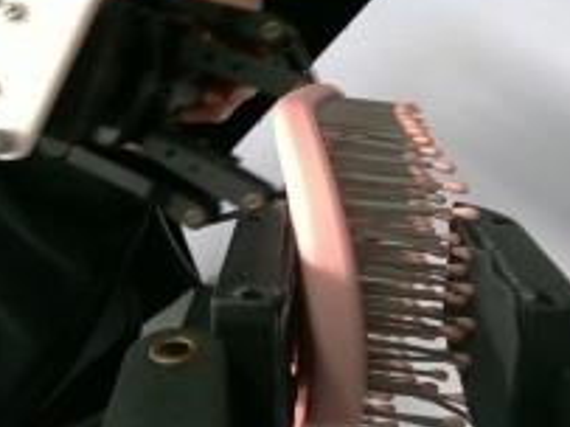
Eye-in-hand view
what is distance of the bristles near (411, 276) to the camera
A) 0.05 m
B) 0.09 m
B) 0.09 m
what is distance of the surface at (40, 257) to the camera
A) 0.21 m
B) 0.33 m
B) 0.33 m
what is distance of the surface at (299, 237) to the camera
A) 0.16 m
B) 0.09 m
B) 0.09 m
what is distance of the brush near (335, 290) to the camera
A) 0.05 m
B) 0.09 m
B) 0.09 m
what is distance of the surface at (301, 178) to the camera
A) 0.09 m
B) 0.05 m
A) 0.09 m
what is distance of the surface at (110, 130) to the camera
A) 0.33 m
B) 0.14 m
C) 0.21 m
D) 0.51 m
C) 0.21 m
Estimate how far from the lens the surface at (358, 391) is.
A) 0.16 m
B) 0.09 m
B) 0.09 m
